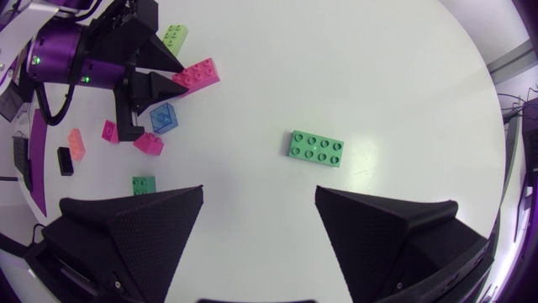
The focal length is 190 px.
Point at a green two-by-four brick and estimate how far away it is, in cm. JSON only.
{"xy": [317, 147], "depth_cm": 21.5}
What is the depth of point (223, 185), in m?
0.237
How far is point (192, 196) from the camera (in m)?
0.098
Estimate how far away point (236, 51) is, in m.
0.256
